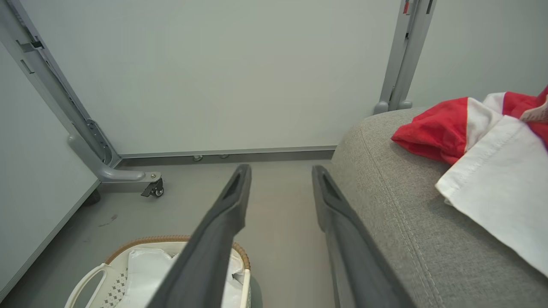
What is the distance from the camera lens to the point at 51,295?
0.477 metres

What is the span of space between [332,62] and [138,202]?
750 millimetres

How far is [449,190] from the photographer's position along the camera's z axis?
19.0cm

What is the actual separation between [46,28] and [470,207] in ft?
3.056

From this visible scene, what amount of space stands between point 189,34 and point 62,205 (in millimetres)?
585

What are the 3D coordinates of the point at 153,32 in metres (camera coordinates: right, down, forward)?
(-0.308, -0.310, 0.523)

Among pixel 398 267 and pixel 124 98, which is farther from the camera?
pixel 124 98

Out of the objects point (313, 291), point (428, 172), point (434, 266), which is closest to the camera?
point (434, 266)

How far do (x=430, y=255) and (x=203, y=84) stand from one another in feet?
2.035

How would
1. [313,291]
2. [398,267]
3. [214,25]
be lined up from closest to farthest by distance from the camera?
1. [398,267]
2. [313,291]
3. [214,25]

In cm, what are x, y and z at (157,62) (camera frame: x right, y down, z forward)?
(-32.3, -25.3, 56.9)

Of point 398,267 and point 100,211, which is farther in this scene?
point 100,211

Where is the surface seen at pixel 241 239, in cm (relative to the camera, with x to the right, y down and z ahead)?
(-8.7, 23.2, 56.3)

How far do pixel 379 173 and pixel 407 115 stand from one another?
5.54 inches

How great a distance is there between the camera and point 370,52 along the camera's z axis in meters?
0.539

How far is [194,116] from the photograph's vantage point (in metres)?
0.673

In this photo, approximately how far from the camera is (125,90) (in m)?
0.622

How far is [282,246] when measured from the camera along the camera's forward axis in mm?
536

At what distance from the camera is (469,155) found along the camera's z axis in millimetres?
189

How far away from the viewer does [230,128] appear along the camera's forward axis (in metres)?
0.698

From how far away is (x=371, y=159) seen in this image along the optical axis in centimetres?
30.1

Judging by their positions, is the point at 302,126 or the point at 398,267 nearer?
the point at 398,267

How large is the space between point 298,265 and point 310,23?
0.587 metres
